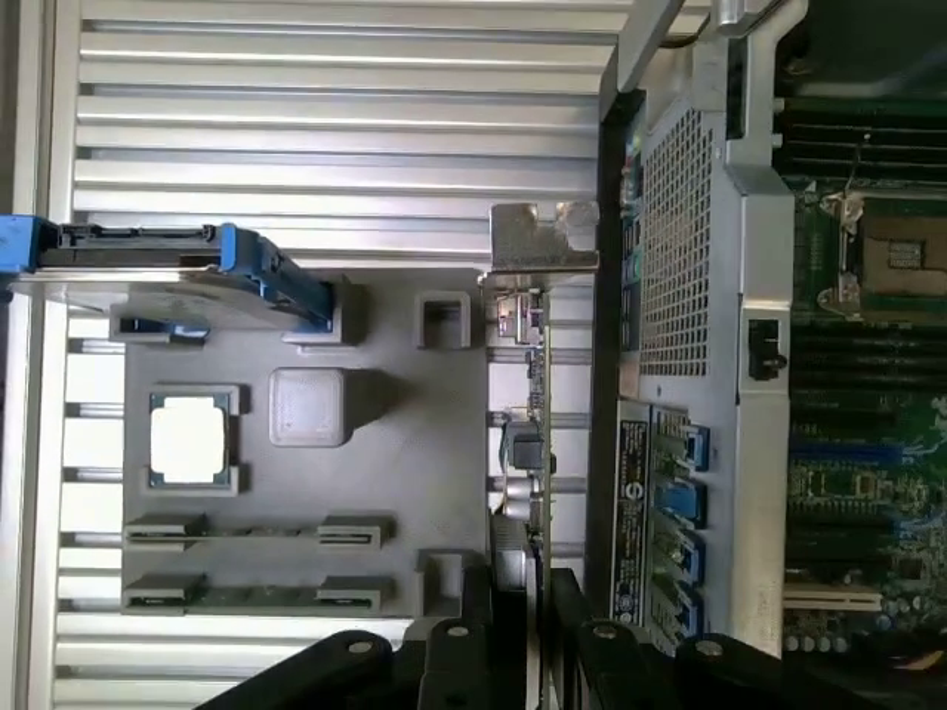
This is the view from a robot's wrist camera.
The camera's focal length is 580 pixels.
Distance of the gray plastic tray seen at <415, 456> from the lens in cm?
35.3 centimeters.
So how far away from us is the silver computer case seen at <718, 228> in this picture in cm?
20.6 centimeters.
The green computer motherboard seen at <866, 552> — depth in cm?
33.4 centimeters.
